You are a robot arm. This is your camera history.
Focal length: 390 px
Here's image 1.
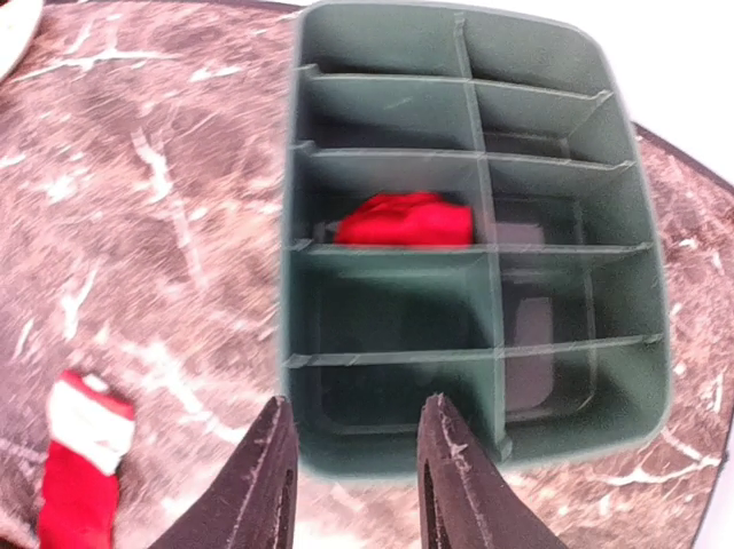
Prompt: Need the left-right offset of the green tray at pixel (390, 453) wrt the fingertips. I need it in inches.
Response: right by 0.7 inches

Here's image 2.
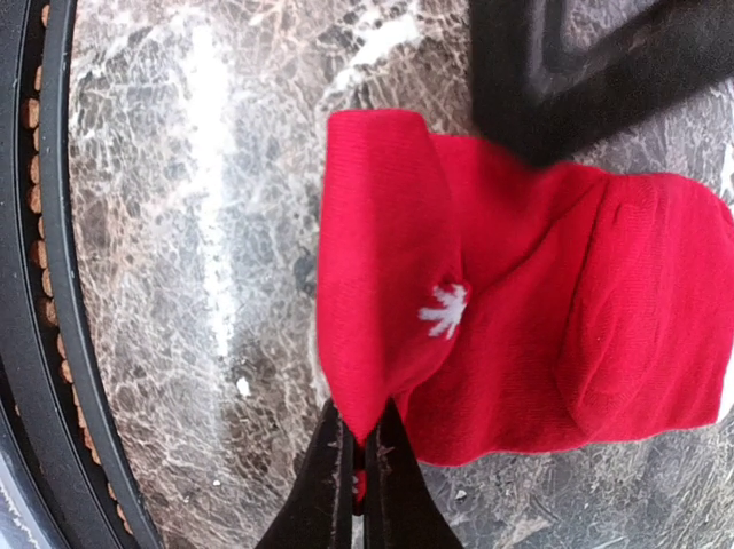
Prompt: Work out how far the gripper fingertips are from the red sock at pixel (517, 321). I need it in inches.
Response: around 1.6 inches

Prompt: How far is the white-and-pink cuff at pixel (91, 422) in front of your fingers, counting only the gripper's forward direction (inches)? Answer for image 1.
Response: around 3.4 inches

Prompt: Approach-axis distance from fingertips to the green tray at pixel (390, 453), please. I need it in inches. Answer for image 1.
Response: around 2.6 inches

